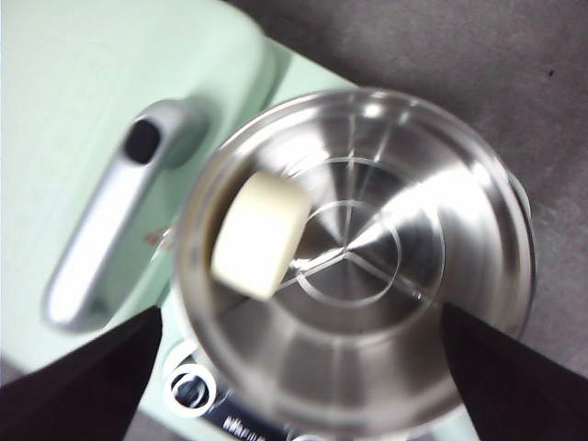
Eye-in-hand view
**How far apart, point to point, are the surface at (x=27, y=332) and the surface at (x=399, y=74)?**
29.9 cm.

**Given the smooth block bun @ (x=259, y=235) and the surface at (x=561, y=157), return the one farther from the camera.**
The surface at (x=561, y=157).

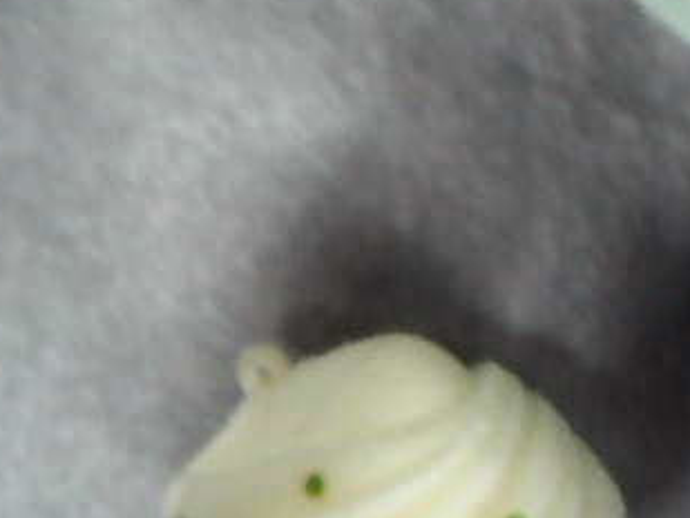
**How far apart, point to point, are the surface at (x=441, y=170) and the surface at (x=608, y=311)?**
2.5 cm.

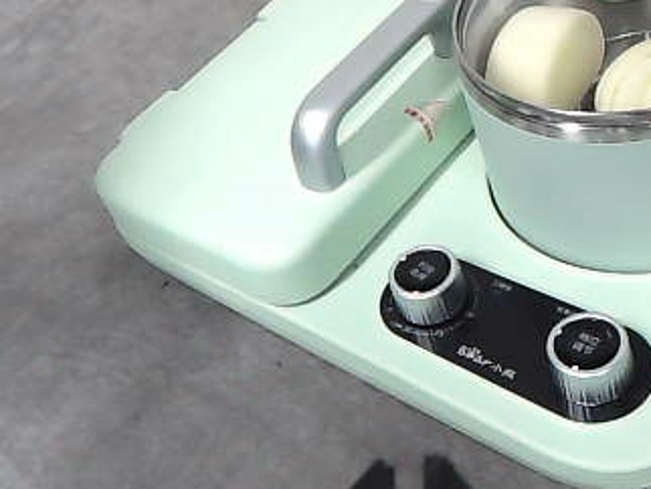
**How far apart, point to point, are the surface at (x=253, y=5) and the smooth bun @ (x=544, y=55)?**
40.3 cm.

